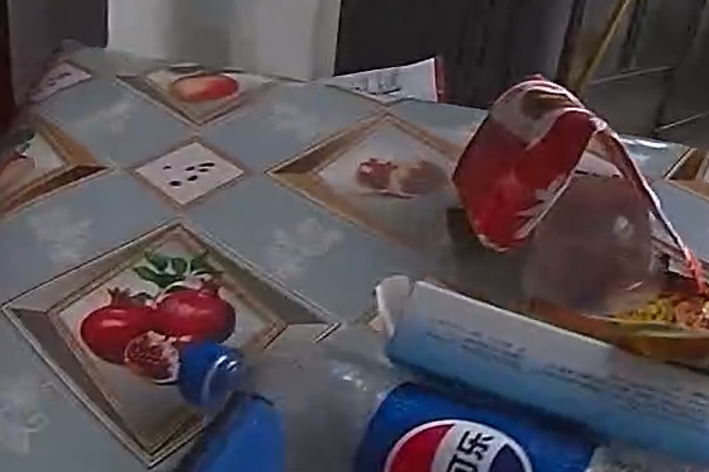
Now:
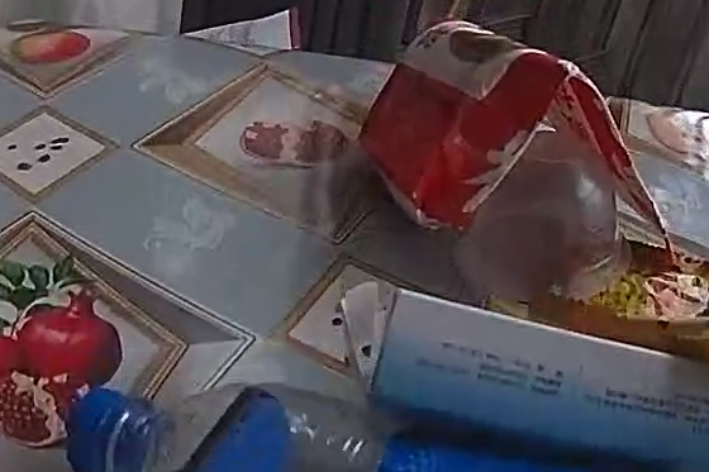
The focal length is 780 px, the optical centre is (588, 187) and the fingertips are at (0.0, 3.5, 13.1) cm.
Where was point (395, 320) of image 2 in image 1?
[410, 302]
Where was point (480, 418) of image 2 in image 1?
[461, 378]
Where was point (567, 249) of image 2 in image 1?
[606, 274]
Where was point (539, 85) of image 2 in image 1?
[576, 137]
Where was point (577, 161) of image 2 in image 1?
[616, 202]
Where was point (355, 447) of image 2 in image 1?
[375, 393]
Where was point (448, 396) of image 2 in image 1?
[441, 360]
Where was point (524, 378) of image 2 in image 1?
[495, 351]
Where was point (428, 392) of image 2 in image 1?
[427, 356]
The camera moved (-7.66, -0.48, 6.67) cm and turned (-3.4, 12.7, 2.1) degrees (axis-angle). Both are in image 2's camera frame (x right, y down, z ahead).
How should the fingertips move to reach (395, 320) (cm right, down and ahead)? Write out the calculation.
Match in image 1: (410, 302)
Lens distortion: small
Without the rotation = (410, 302) rotated by (3.4, -12.7, -2.1) degrees = (221, 272)
Parallax in x = 221 - 395 = -174 px
Pixels from centre = 221 - 588 = -367 px
Depth = (focal length * move right - pixels from centre * move ahead) / parallax = (780 * (-7.66) - (-367) * 6.67) / (-174) = (-5974.8 - (-2447.89)) / (-174) = -3526.91 / (-174) = 20.3 cm
Right of the camera ≈ -5.2 cm
Down from the camera ≈ 3.6 cm
Offset = (right, down, depth) - fingertips = (-5.2, 3.6, 20.3) - (0.0, 3.5, 13.1) = (-5.2, 0.1, 7.2) cm
Would the fingertips close on that exact spot? no
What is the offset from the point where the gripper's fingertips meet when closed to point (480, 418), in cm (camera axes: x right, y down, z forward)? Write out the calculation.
Match in image 1: (461, 378)
Lens distortion: small
Without the rotation = (461, 378) rotated by (3.4, -12.7, -2.1) degrees = (284, 348)
Parallax in x = 284 - 480 = -196 px
Pixels from centre = 284 - 588 = -304 px
Depth = (focal length * move right - pixels from centre * move ahead) / parallax = (780 * (-7.66) - (-304) * 6.67) / (-196) = (-5974.8 - (-2027.68)) / (-196) = -3947.12 / (-196) = 20.1 cm
Right of the camera ≈ -2.9 cm
Down from the camera ≈ 6.2 cm
Offset = (right, down, depth) - fingertips = (-2.9, 6.2, 20.1) - (0.0, 3.5, 13.1) = (-2.9, 2.7, 7.0) cm
Would the fingertips close on that exact spot? no
